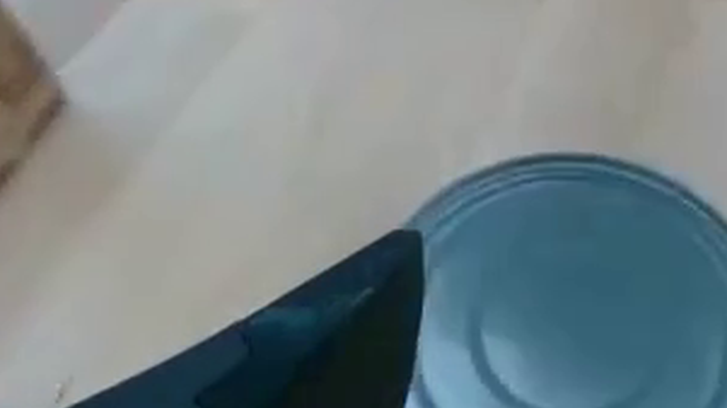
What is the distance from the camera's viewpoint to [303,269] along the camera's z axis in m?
0.21

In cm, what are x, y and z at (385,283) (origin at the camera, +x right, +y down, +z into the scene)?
(0.3, 0.9, 9.1)

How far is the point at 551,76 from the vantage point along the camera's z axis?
0.23 metres

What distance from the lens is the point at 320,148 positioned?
0.760ft

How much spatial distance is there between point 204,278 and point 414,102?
77 millimetres

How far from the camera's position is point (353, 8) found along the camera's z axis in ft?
0.87

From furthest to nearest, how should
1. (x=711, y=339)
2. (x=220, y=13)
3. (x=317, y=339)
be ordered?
1. (x=220, y=13)
2. (x=711, y=339)
3. (x=317, y=339)

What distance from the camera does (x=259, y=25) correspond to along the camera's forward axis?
0.27 meters

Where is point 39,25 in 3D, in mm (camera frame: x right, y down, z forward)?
(-105, -60, 280)

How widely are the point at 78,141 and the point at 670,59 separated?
0.18m

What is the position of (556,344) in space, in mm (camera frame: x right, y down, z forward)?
(44, 32, 176)

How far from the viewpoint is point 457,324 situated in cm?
18.3

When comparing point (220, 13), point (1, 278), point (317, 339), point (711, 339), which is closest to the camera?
point (317, 339)

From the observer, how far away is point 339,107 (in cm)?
23.9

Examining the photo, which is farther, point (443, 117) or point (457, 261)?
point (443, 117)

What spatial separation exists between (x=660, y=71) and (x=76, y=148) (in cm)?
17.5

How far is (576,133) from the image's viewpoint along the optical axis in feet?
0.72

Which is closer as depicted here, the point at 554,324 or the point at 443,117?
the point at 554,324

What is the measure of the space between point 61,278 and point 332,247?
0.224 feet

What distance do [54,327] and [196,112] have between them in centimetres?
7.2

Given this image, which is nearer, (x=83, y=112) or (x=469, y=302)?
(x=469, y=302)

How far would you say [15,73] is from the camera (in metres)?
0.24

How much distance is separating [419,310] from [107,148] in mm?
160
